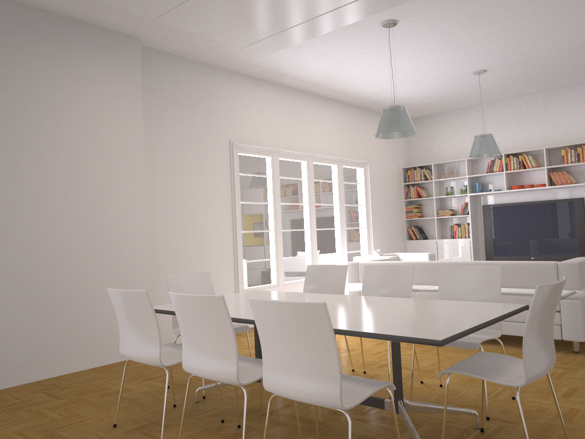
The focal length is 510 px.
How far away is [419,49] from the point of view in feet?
21.1

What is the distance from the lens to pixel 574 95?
8.45 m

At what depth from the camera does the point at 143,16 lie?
5132 millimetres

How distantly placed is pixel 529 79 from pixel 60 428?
25.7 feet

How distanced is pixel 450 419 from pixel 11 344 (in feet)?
12.2

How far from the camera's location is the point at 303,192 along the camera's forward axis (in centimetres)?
795

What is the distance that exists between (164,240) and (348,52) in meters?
3.26

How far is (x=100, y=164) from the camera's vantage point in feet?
17.1

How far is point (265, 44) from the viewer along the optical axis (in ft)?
18.2

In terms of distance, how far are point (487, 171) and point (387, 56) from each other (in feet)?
11.7

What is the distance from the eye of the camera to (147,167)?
5832mm

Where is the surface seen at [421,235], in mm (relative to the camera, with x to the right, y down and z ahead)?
(2543, 529, 9956)

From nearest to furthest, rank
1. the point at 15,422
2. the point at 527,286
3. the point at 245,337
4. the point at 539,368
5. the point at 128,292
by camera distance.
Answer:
1. the point at 539,368
2. the point at 128,292
3. the point at 15,422
4. the point at 527,286
5. the point at 245,337

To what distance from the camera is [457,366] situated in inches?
105

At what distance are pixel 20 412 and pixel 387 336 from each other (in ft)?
9.68

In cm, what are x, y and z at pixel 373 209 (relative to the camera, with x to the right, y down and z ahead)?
(149, 1, 931)

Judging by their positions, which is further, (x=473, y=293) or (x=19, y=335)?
(x=19, y=335)

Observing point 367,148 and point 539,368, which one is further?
point 367,148

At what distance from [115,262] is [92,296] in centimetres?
41

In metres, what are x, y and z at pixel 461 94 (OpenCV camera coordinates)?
(2.90, -1.96, 8.66)

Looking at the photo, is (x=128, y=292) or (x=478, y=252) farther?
(x=478, y=252)

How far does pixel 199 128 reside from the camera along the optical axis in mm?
6439

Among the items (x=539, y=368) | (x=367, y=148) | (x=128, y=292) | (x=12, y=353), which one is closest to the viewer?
(x=539, y=368)
